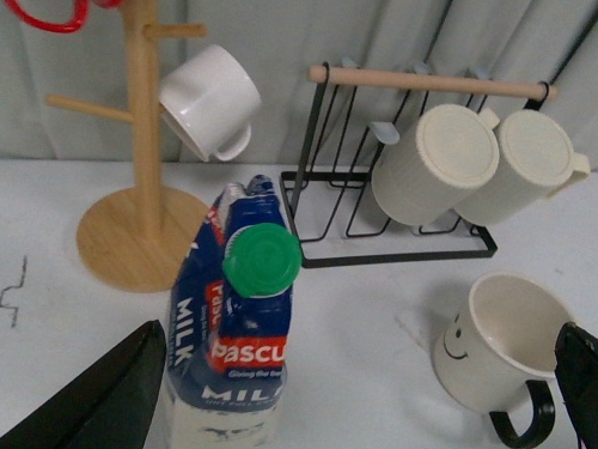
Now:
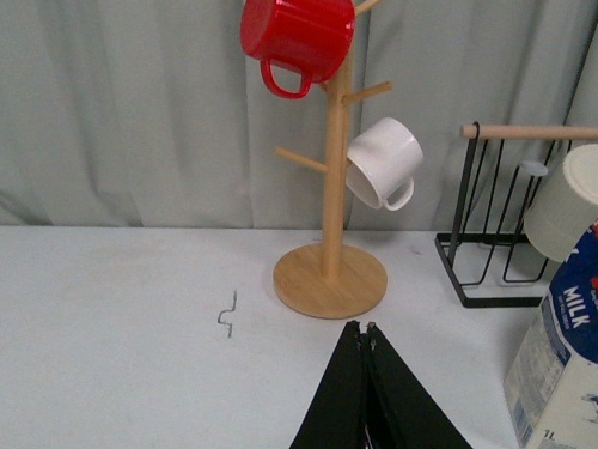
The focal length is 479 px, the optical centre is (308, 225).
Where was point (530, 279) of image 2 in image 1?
[374, 232]
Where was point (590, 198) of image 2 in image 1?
[436, 171]
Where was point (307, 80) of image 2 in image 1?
[83, 5]
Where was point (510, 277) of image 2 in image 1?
[354, 230]
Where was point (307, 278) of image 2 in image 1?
[121, 239]
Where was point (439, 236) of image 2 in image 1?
[284, 175]
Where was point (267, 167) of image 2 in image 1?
[61, 91]
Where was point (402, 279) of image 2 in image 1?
hidden
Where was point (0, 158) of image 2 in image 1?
out of view
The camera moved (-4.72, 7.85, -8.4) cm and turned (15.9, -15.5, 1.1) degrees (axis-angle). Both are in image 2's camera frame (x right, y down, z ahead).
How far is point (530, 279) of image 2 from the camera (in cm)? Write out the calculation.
Same point in image 1: (374, 232)
Lens distortion: small
With the camera's turn undone = (374, 232) rotated by (-15.9, 15.5, -1.1) degrees = (524, 373)
Parallax in y = 373 − 279 = 94 px
Pixels from centre = 373 − 225 = 148 px
Depth = (focal length × move down − pixels from centre × move ahead) / parallax = (479 × 7.85 − 148 × (-8.4)) / 94 = (3760.15 − (-1243.2)) / 94 = 5003.35 / 94 = 53.2 cm
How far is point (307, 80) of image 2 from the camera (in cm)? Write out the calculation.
Same point in image 1: (83, 5)
Lens distortion: small
With the camera's turn undone = (83, 5) rotated by (-15.9, 15.5, -1.1) degrees = (235, 165)
Parallax in y = 165 − 80 = 85 px
Pixels from centre = 165 − 225 = -60 px
Depth = (focal length × move down − pixels from centre × move ahead) / parallax = (479 × 7.85 − (-60) × (-8.4)) / 85 = (3760.15 − 504) / 85 = 3256.15 / 85 = 38.3 cm
